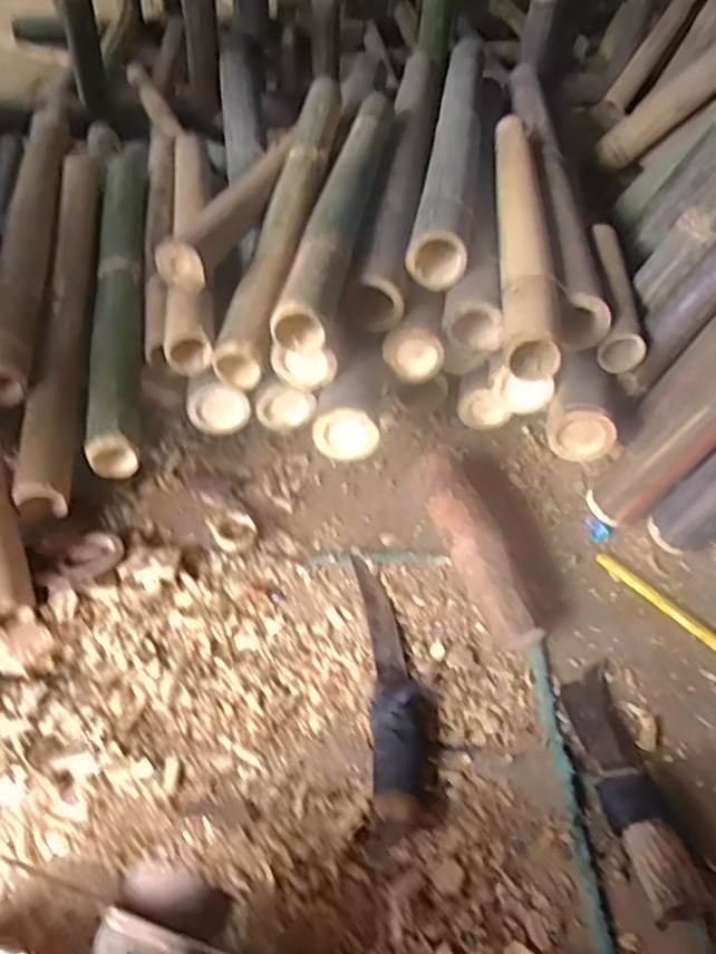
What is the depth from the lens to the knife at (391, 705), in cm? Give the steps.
Edges: (360, 558), (375, 857)
True size across the view ≈ 29.3 cm
Size in the image = √((375 − 360)² + (857 − 558)²) = 299 px
Focal length ≈ 700 px
Distance from the camera = focal length × true size ÷ size in the image = 700 × 29.3 ÷ 299 = 68.6 cm
